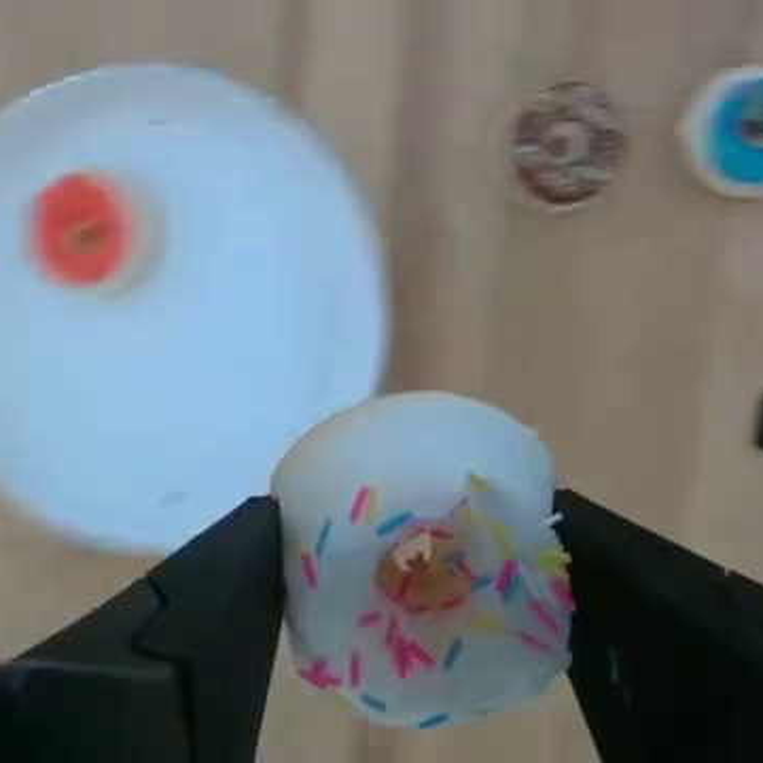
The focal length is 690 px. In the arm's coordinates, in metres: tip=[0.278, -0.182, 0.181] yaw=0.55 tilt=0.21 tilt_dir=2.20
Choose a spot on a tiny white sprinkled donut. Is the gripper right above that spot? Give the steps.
Tiny white sprinkled donut: pixel (431, 605)
Spot straight below the gripper: (404, 507)
Gap right in the picture ≈ 0.002 m
Gap up in the picture ≈ -0.006 m
Picture right, in the arm's axes = (cos(yaw), sin(yaw)) = (cos(0.55), sin(0.55)) = (0.853, 0.523)
Picture up, in the arm's axes = (-sin(yaw), cos(yaw)) = (-0.523, 0.853)
Move = gap right × picture right + gap up × picture up = 0.002 × (0.853, 0.523) + (-0.006) × (-0.523, 0.853) = (0.005, -0.004) m
Goal = tip + move = (0.278, -0.182) + (0.005, -0.004) = (0.283, -0.186) m
Length of the move = √(0.005² + (-0.004)²) = 0.006 m
Lined up (within 0.02 m)? 0.006 < 0.02, so yes
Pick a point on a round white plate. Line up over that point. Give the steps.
Round white plate: pixel (126, 401)
Spot straight below the gripper: (404, 507)
Gap right in the picture ≈ -0.107 m
Gap up in the picture ≈ -0.014 m (as if seen from straight overhead; perspective puts the point's pixel above the landing spot)
Picture right, in the arm's axes = (cos(yaw), sin(yaw)) = (cos(0.55), sin(0.55)) = (0.853, 0.523)
Picture up, in the arm's axes = (-sin(yaw), cos(yaw)) = (-0.523, 0.853)
Move = gap right × picture right + gap up × picture up = -0.107 × (0.853, 0.523) + (-0.014) × (-0.523, 0.853) = (-0.084, -0.068) m
Goal = tip + move = (0.278, -0.182) + (-0.084, -0.068) = (0.194, -0.250) m
Length of the move = √((-0.084)² + (-0.068)²) = 0.108 m
Already lined up (within 0.02 m)? 0.108 ≥ 0.02, so no
